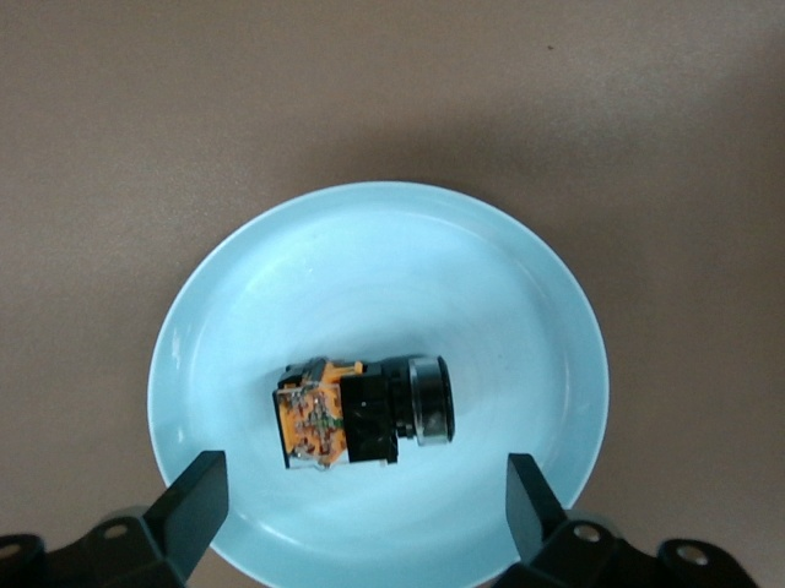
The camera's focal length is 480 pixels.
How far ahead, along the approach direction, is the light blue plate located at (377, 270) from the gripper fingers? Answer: 0.034 m
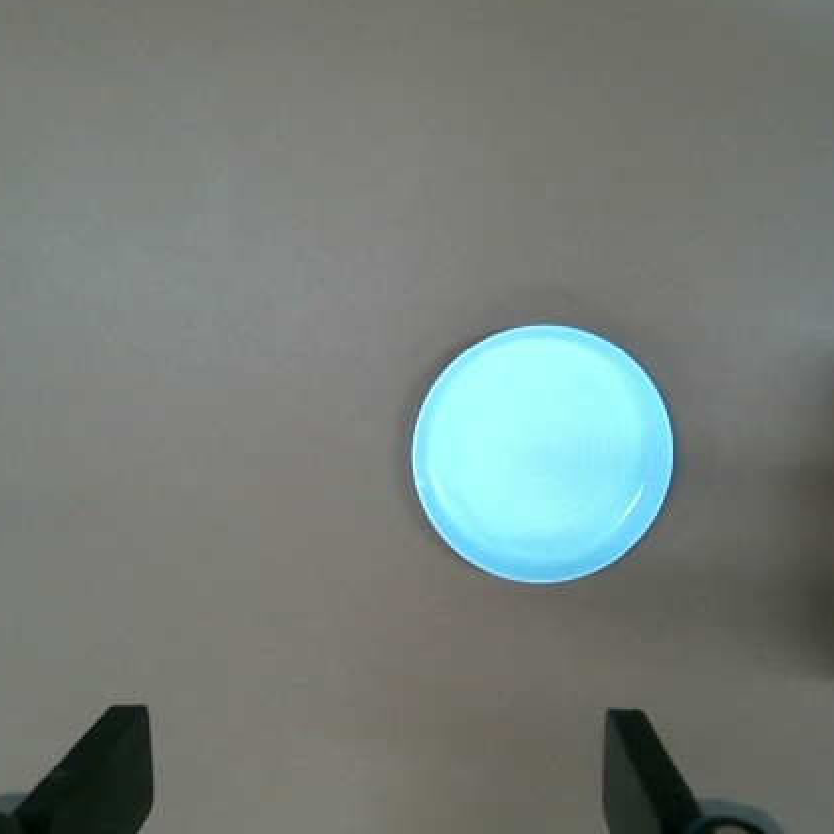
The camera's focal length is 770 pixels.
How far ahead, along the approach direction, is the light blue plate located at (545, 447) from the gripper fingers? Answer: 0.404 m
